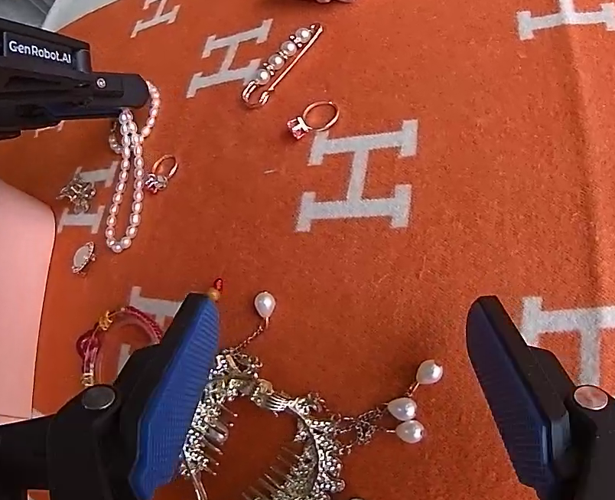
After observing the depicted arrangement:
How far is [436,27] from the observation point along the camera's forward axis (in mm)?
185

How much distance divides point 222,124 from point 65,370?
161 millimetres

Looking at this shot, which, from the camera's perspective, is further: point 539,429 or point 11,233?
point 11,233

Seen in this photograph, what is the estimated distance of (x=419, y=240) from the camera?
0.163 metres

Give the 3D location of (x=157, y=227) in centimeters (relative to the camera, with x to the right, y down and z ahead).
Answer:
(-7.5, -1.0, 22.6)

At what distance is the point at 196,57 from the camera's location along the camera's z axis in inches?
10.03

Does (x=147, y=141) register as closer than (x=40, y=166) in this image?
Yes

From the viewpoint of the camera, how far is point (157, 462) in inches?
2.90

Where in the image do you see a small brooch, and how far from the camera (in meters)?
(77, 192), 0.267 meters

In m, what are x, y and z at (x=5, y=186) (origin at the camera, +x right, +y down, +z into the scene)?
(-0.187, -0.033, 0.245)

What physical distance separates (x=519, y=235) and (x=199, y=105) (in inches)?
6.91

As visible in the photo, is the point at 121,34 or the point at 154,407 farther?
the point at 121,34

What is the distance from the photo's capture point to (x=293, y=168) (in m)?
0.197

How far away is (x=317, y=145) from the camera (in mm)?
195

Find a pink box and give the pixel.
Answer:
[11, 299]

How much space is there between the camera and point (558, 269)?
137 mm

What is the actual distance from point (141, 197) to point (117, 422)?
7.09 inches

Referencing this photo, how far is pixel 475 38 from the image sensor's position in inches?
6.85

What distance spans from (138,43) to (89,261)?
0.523ft

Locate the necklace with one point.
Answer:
(127, 184)
